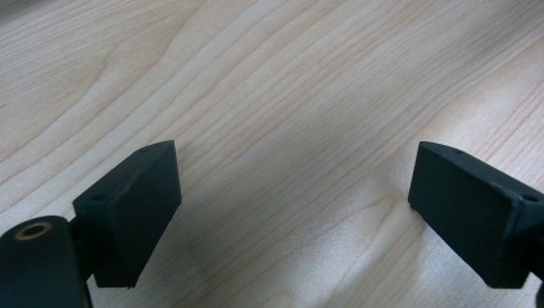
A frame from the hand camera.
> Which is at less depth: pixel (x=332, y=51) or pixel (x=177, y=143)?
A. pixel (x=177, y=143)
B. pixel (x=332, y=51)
A
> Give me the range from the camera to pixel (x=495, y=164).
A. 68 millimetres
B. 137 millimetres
B
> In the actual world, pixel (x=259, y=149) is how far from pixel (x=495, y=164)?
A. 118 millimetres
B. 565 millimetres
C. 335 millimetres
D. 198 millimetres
A
